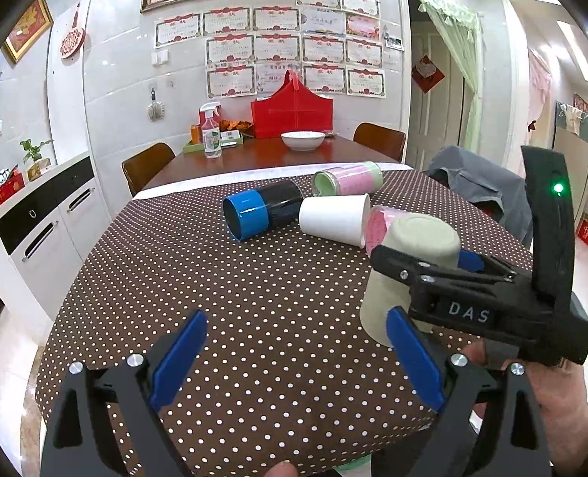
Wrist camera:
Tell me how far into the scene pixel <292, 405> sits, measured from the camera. 149 mm
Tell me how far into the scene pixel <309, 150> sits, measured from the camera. 835 mm
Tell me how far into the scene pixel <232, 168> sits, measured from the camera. 672 mm
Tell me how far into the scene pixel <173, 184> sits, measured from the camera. 585 mm
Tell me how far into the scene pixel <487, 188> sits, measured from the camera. 578 mm
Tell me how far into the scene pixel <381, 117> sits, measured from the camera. 1373 mm
